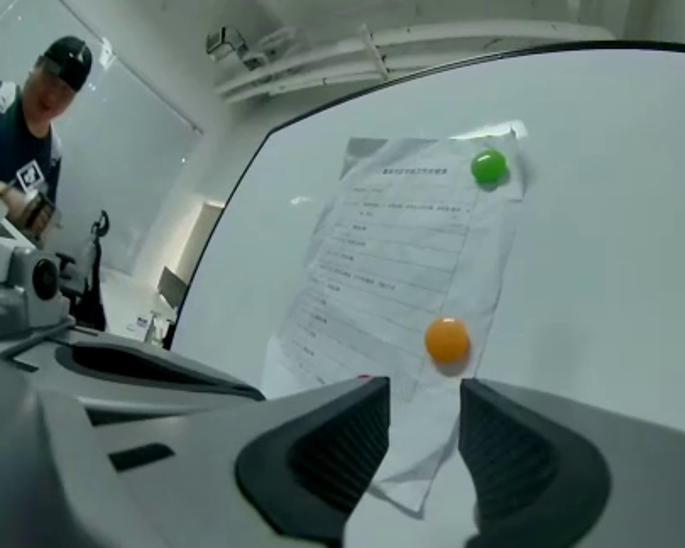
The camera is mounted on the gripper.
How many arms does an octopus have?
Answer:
Eight
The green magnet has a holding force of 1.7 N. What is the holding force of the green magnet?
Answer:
1.7 N
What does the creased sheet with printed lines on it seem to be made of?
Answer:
Paper
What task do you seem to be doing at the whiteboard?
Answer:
Placing or removing magnets holding up a paper
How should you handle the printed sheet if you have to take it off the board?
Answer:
Gently, so it doesn't tear
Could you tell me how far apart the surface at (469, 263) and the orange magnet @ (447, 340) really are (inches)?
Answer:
2.2
